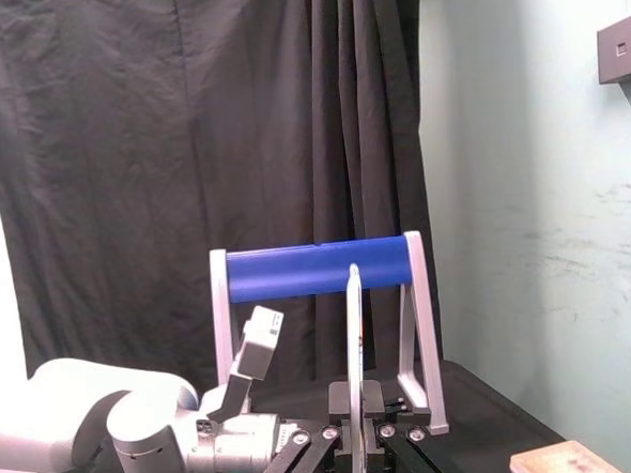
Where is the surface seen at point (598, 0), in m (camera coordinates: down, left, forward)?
(-0.412, -0.493, 0.718)

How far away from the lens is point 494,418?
1.973ft

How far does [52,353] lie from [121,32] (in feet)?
3.456

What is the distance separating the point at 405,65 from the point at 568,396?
0.812 m

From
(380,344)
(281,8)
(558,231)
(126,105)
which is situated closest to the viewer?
(558,231)

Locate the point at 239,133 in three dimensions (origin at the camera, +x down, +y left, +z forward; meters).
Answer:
(-0.304, 0.224, 1.250)

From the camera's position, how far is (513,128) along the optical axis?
969mm

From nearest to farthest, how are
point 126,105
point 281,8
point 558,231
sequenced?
point 558,231
point 281,8
point 126,105

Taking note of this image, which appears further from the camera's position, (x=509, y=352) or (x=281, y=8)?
(x=281, y=8)

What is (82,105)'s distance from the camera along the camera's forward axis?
1.317 meters

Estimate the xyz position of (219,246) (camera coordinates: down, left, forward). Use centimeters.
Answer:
(3.1, 29.0, 128.9)

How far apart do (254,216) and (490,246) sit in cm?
67.5

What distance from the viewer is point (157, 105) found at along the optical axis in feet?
4.194

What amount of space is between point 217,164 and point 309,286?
78.7cm

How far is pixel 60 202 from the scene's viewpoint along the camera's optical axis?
1356 millimetres

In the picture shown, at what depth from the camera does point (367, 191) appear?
960 millimetres

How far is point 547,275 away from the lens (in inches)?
36.02

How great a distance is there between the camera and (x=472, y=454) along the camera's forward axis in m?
0.528

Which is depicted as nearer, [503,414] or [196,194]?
[503,414]

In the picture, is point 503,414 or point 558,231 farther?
point 558,231

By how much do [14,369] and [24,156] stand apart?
2.280ft

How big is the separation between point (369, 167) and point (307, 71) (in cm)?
40.0

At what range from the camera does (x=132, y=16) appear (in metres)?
1.268
